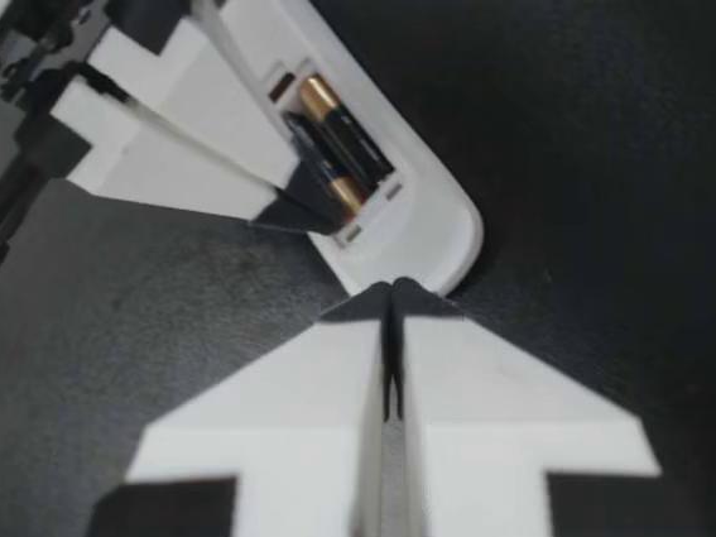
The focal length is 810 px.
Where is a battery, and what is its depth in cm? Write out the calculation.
Location: (358, 150)
Edge pixels: (328, 143), (356, 121)
Span in pixels = √((356 - 328)² + (143 - 121)²) = 36 px
Real span ≈ 1.3 cm
Distance = focal length · real span / span in pixels = 810 · 1.3 / 36 = 29.2 cm
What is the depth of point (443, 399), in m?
0.074
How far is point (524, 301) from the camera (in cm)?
26.1
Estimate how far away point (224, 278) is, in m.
0.325
